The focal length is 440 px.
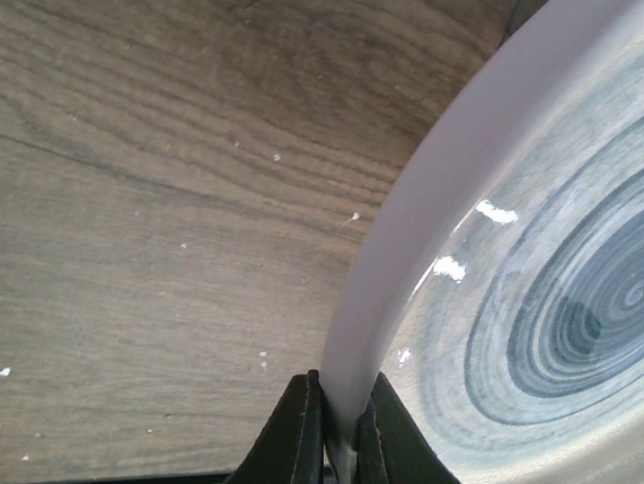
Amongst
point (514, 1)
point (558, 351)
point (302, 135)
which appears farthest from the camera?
point (514, 1)

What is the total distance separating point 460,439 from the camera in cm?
12.5

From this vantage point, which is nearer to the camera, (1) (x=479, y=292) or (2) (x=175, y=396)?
(1) (x=479, y=292)

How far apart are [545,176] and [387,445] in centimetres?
5.6

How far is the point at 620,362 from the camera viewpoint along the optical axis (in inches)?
5.36

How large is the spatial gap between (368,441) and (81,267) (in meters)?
0.209

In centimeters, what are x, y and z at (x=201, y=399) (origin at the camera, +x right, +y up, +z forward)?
(-7.7, -10.1, 28.4)

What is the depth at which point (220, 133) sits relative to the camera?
0.241 metres

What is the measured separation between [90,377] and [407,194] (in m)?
0.245

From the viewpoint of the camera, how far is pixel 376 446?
64 mm

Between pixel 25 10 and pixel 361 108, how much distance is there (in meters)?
0.173

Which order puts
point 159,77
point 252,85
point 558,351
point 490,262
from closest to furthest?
point 490,262 < point 558,351 < point 159,77 < point 252,85

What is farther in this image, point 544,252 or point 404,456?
point 544,252

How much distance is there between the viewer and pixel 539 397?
12.7cm

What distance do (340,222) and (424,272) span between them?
0.740ft

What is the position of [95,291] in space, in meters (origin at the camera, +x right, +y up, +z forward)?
(-0.120, -0.026, 0.237)

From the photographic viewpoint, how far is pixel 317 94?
25.8cm

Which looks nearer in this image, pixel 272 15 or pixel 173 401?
pixel 272 15

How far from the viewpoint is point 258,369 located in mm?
297

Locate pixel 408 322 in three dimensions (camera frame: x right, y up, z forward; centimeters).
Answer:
(1.8, -1.6, 8.9)

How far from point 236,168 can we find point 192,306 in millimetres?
85

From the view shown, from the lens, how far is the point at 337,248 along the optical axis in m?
0.296

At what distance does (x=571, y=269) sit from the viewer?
10.4 centimetres
